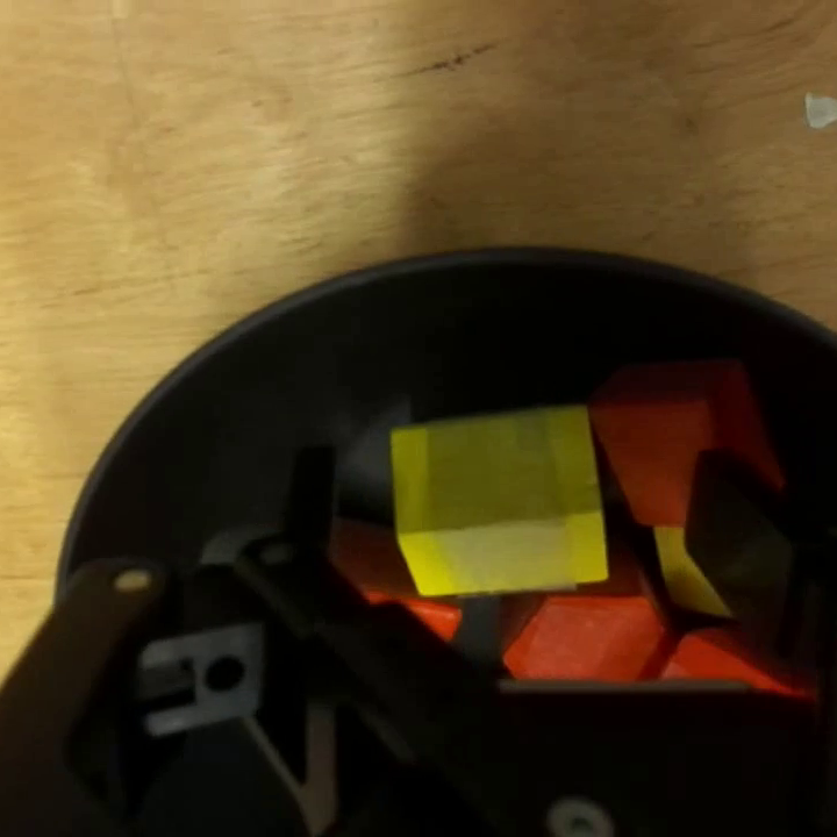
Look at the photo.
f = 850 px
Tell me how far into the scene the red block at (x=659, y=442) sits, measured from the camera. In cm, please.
15.7cm
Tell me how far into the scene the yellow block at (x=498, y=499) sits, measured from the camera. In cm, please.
15.3cm
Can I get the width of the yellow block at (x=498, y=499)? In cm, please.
3.7cm
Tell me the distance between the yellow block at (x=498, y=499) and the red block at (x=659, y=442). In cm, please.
3.2cm
